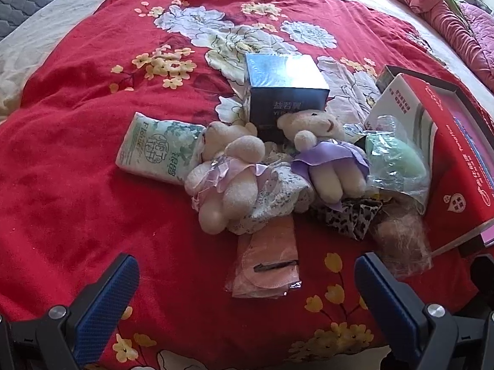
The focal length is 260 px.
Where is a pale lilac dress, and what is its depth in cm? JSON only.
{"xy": [228, 174], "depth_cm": 17.2}
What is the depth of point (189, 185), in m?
0.191
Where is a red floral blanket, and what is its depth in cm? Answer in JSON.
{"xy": [73, 147], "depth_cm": 21.9}
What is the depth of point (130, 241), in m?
0.190
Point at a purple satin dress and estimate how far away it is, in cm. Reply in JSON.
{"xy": [330, 155], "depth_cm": 17.9}
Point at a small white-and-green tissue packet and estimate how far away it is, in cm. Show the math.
Position in the image: (154, 149)
Endpoints: (153, 178), (168, 120)
Apparent size = sqrt((168 - 153)^2 + (178 - 120)^2) = 60 px
Physical size ≈ 5.2 cm
Depth = focal length * physical size / apparent size = 260 * 5.2 / 60 = 22.5 cm
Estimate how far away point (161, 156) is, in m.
0.212
